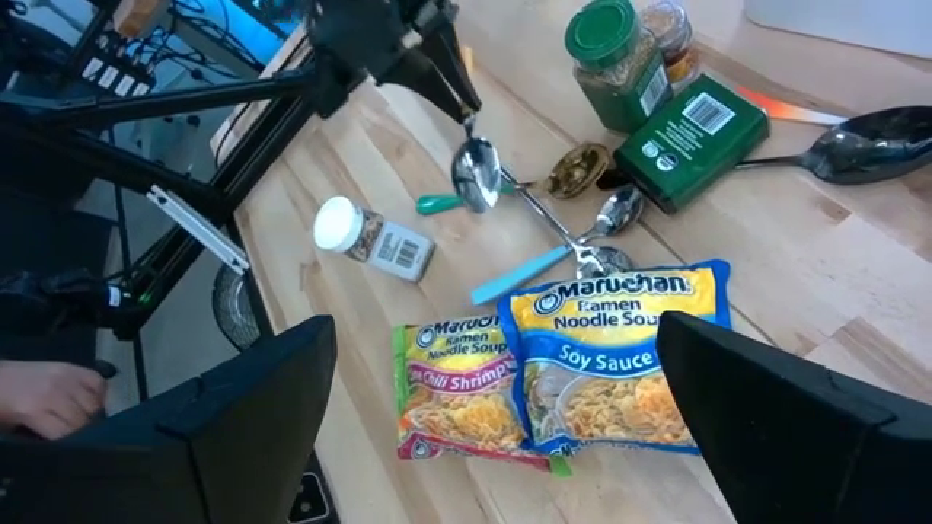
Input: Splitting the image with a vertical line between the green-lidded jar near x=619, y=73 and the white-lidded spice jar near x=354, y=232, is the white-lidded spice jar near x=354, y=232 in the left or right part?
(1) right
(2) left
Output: 2
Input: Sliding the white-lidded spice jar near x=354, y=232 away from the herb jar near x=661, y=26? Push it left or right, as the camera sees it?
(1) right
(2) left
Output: 2
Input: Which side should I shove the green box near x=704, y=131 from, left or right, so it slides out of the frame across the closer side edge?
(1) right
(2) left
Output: 2
